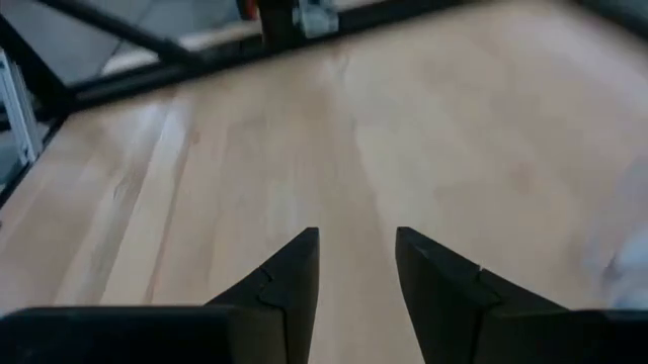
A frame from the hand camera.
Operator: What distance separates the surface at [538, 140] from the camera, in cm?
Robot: About 27.2 centimetres
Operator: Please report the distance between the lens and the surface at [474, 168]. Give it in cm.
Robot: About 26.8 centimetres
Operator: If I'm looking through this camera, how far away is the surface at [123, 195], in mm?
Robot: About 346 millimetres
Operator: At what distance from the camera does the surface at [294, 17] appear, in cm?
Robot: About 46.3 centimetres
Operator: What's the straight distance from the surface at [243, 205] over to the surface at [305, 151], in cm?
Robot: About 8.2 centimetres
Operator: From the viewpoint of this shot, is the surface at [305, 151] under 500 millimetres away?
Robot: Yes
